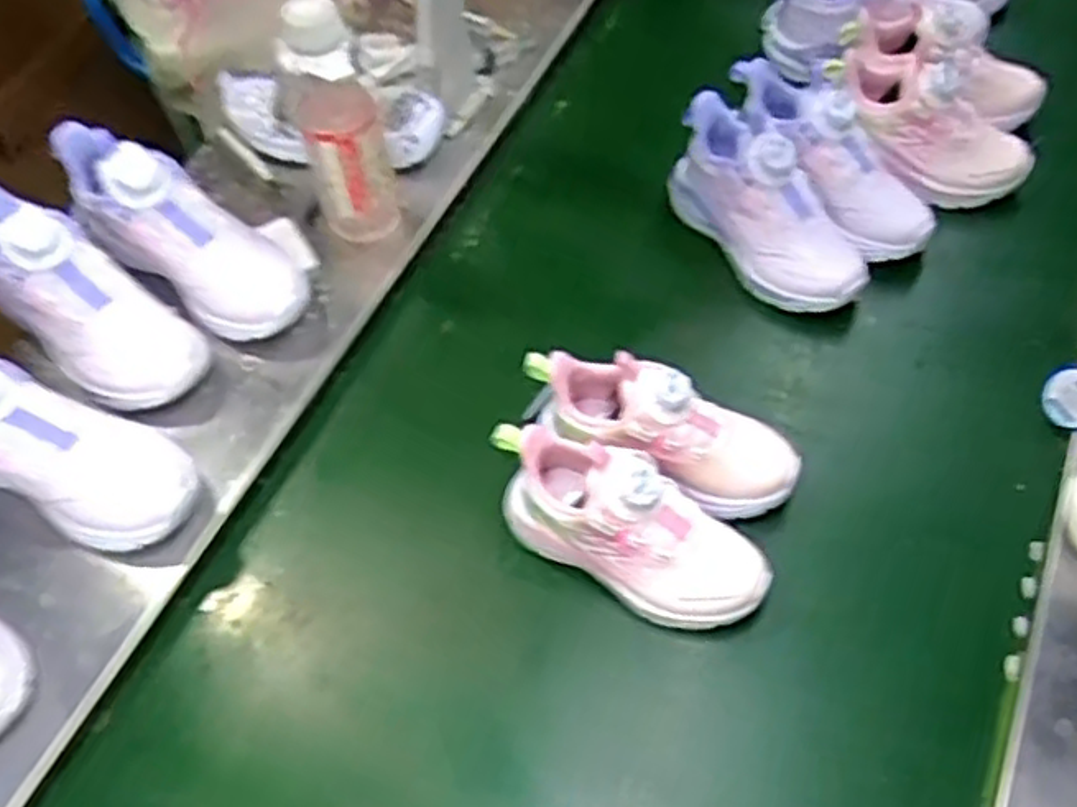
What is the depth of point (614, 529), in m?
0.612
